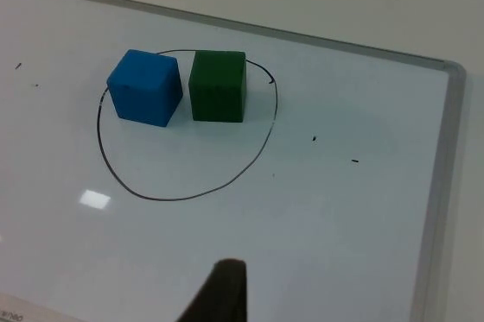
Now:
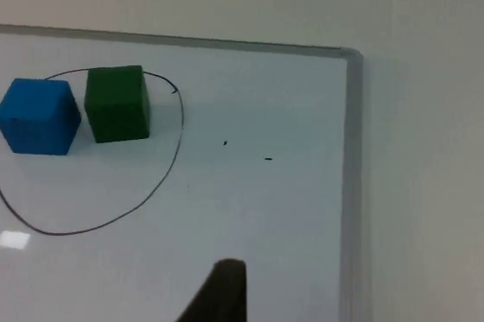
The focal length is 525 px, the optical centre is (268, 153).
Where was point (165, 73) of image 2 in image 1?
[264, 63]
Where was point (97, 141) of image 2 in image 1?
[194, 118]
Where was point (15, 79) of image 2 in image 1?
[130, 50]
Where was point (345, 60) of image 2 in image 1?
[447, 74]
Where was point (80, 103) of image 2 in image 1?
[185, 80]
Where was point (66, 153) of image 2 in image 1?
[165, 125]
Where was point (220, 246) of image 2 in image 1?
[297, 236]
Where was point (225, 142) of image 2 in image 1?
[314, 138]
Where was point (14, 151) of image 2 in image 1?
[119, 116]
